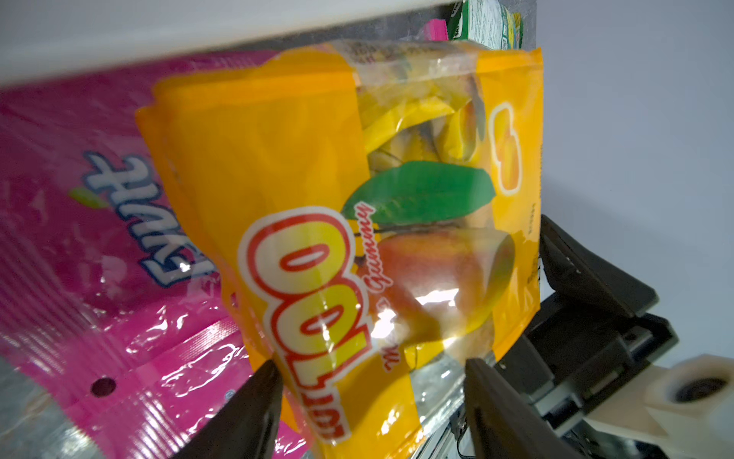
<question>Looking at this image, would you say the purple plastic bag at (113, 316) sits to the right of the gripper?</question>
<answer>No</answer>
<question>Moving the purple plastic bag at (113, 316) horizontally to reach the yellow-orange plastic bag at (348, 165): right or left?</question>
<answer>Right</answer>
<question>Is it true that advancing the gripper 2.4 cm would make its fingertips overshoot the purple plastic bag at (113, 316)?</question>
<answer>Yes</answer>
